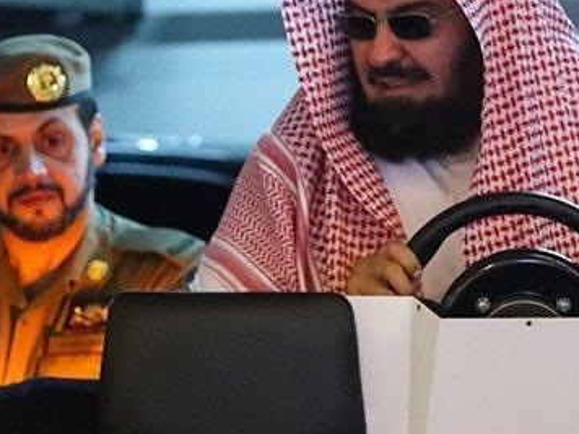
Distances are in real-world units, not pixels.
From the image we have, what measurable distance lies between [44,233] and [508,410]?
197 cm

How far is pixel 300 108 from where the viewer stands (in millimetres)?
3182

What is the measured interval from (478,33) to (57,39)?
153cm

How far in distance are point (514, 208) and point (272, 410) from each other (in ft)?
1.25

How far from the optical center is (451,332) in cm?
245

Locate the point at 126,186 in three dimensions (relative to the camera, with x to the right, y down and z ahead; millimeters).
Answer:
(-379, -72, 5308)

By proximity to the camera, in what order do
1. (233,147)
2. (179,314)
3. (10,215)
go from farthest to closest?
1. (233,147)
2. (10,215)
3. (179,314)

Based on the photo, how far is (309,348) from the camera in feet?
7.95

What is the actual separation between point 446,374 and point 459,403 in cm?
3

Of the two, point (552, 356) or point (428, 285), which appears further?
point (428, 285)

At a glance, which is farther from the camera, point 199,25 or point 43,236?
point 199,25

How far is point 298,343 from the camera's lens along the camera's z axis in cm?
242

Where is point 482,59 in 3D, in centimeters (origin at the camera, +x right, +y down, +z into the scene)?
(27, -22, 316)

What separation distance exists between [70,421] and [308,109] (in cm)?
83

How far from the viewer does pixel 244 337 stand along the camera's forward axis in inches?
95.2

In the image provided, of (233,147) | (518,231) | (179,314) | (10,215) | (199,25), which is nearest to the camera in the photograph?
(179,314)

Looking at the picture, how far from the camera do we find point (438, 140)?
3.13 m

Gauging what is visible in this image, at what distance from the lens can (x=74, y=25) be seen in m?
12.3

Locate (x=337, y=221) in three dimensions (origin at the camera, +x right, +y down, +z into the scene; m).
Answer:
(0.07, 0.01, 3.11)

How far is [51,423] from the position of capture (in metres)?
2.46

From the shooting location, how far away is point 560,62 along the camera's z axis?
314cm

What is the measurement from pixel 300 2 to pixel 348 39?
0.31 ft
